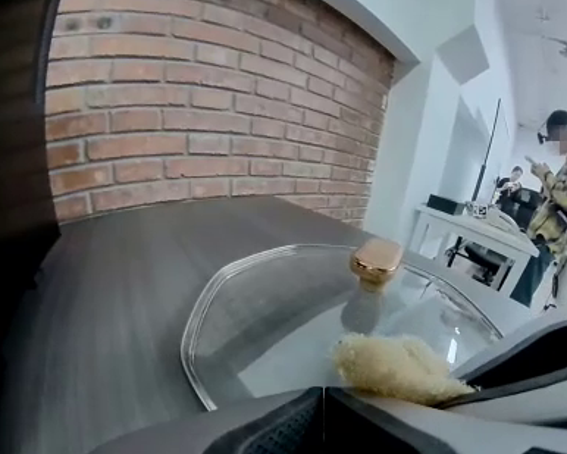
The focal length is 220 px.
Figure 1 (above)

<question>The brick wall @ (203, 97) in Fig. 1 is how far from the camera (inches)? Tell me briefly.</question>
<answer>Roughly 22.0 inches.</answer>
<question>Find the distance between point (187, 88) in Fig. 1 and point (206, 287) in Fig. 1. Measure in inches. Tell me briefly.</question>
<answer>Roughly 21.3 inches in a straight line.</answer>
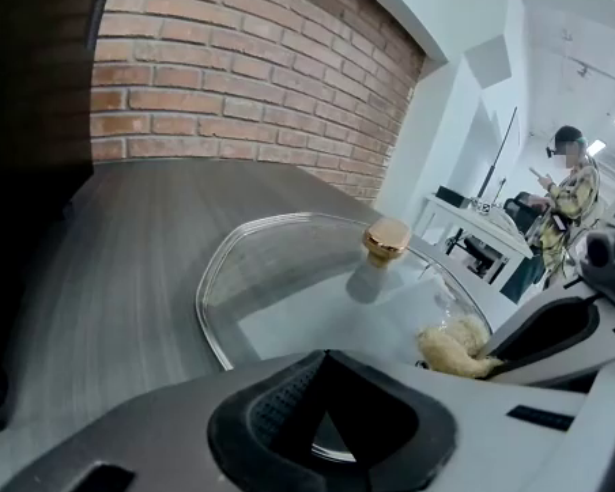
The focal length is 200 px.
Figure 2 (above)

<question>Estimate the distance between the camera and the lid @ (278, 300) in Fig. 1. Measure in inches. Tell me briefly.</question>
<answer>Depth: 8.3 inches.</answer>
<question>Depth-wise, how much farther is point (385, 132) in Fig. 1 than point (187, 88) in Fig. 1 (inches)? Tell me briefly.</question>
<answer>Estimated 17.9 inches.</answer>
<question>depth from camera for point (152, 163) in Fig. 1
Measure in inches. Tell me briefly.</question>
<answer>Approximately 21.0 inches.</answer>
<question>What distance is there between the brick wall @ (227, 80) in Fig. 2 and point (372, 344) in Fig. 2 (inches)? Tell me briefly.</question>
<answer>~25.7 inches</answer>
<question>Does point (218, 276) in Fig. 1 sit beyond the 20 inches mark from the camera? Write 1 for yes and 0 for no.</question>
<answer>0</answer>
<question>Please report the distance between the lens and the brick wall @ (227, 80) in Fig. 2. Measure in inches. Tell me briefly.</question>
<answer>17.5 inches, roughly.</answer>
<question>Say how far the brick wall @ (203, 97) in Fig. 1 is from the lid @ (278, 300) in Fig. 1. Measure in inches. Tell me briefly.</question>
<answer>Somewhere around 22.6 inches.</answer>
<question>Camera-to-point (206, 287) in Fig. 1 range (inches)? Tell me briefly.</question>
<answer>The camera is 8.4 inches from point (206, 287) in Fig. 1.</answer>
